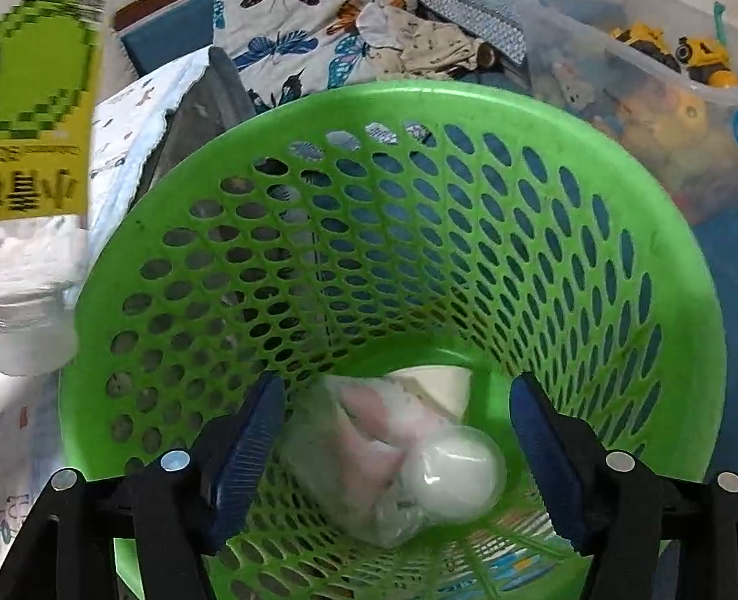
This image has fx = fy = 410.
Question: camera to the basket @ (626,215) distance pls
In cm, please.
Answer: 14.4

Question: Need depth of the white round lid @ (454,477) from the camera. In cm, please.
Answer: 24.9

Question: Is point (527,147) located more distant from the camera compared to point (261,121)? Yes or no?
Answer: no

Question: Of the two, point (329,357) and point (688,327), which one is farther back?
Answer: point (329,357)

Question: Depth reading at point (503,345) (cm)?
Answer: 31.2

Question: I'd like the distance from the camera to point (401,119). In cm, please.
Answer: 21.5

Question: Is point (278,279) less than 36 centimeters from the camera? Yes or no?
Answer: yes

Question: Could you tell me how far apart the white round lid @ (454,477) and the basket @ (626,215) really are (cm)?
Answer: 19.2

